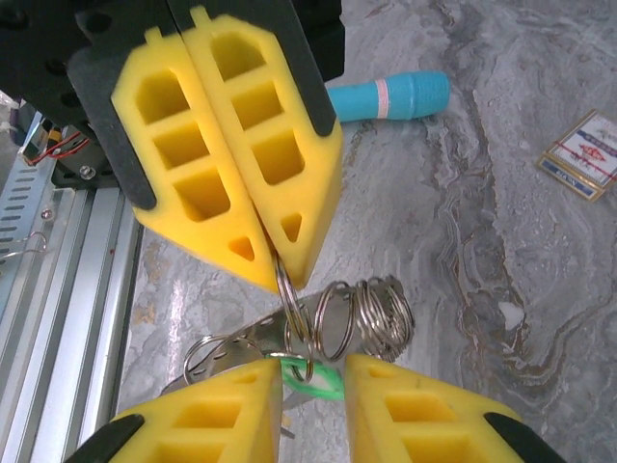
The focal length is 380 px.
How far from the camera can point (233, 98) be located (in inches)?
3.30

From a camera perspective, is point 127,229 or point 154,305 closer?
point 154,305

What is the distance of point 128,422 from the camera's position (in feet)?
0.206

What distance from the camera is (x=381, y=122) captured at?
385 millimetres

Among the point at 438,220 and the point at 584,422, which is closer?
the point at 584,422

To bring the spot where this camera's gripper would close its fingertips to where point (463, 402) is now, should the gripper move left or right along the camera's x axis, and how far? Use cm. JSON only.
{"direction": "right", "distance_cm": 2.6}

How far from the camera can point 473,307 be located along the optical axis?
288 millimetres

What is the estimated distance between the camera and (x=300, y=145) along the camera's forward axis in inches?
3.38

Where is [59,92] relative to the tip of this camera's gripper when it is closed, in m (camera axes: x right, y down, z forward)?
(-0.072, -0.075, 0.012)

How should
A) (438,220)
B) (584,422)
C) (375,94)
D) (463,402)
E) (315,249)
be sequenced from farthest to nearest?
1. (375,94)
2. (438,220)
3. (584,422)
4. (315,249)
5. (463,402)

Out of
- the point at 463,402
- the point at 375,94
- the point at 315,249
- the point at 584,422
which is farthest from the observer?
the point at 375,94

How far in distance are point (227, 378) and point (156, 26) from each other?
0.265ft

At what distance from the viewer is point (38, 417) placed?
0.256 meters

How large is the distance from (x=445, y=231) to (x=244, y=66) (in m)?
0.269

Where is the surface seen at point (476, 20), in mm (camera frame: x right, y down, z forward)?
(211, -267, 471)

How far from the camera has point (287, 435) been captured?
0.770 feet

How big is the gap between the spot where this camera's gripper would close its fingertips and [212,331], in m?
0.207

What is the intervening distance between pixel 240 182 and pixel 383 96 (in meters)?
0.306

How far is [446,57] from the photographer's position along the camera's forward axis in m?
0.436

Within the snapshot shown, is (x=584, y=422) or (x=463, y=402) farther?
(x=584, y=422)

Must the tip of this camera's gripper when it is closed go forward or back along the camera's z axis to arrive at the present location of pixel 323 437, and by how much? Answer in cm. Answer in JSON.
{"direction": "forward", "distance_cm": 15.3}

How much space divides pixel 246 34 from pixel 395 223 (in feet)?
0.855

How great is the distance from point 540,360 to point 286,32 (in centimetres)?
28.5

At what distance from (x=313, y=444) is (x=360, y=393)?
0.671 feet

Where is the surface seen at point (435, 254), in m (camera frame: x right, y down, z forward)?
(0.104, 0.018, 0.311)

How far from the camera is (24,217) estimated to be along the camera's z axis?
336 millimetres

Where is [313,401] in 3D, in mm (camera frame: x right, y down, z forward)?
(3, 116, 257)
